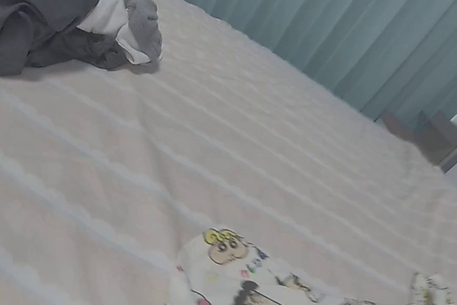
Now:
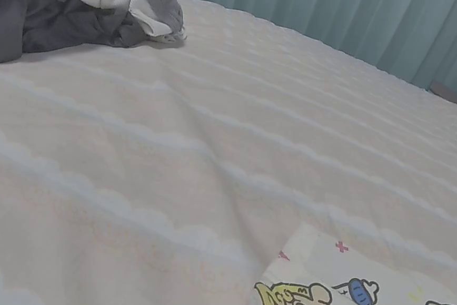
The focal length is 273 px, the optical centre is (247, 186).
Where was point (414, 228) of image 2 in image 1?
[302, 259]
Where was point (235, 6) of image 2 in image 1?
[214, 11]
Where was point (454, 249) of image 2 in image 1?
[332, 277]
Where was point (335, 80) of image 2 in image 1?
[284, 114]
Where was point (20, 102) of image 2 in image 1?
[27, 131]
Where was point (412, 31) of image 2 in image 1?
[375, 63]
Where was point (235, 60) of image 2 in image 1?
[199, 92]
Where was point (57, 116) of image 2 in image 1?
[58, 150]
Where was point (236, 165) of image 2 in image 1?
[183, 204]
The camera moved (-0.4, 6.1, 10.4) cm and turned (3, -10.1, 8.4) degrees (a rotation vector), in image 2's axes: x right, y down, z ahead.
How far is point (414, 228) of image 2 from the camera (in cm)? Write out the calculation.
In image 1: (302, 259)
Lens distortion: too large to triangulate
Depth by eye: about 22.7 cm
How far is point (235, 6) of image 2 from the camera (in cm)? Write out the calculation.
In image 1: (214, 11)
Lens distortion: too large to triangulate
Depth by eye: about 120.4 cm
